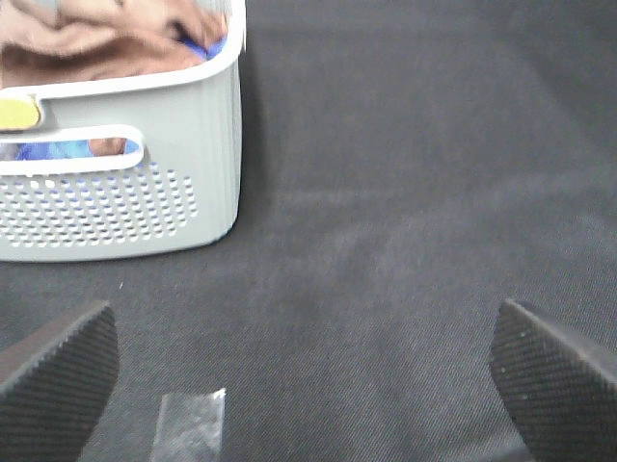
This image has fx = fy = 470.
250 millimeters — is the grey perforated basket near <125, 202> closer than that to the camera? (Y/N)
N.

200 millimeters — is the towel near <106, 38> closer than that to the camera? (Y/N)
N.

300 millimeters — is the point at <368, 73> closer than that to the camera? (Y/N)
N.

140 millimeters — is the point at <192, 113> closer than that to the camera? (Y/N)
N.

